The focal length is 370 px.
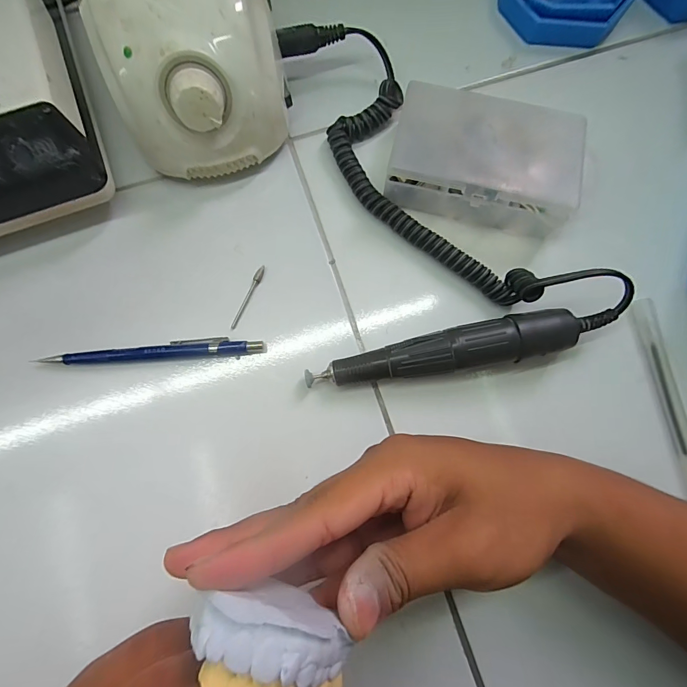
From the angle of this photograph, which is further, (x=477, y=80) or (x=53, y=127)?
(x=477, y=80)

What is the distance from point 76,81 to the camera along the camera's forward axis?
9.17 inches

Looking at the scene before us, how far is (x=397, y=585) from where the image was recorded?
0.14m

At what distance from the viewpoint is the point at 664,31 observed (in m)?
0.29

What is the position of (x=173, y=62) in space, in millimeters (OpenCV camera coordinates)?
(-90, -149, 199)

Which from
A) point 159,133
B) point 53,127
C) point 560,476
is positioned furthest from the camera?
point 159,133

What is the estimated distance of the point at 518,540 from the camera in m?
0.15

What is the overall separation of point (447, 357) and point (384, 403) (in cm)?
4.9

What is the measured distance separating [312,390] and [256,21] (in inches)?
8.53

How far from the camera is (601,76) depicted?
283mm

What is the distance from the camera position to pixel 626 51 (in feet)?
0.93

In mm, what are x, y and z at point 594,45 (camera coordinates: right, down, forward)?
(190, -225, 283)

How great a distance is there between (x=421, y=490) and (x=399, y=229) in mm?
167

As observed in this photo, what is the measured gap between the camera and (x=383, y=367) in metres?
0.22

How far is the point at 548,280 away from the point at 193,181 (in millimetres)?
236

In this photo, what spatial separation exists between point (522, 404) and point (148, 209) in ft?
0.91

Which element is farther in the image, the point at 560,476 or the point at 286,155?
the point at 286,155

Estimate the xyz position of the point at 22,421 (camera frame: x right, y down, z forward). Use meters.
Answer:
(-0.360, 0.088, 0.420)

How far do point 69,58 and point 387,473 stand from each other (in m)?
0.31

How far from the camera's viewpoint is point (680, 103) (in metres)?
0.28

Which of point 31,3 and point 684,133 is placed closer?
point 31,3

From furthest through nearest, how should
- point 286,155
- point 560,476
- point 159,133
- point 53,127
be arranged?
point 286,155
point 159,133
point 53,127
point 560,476

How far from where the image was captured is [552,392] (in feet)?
0.78
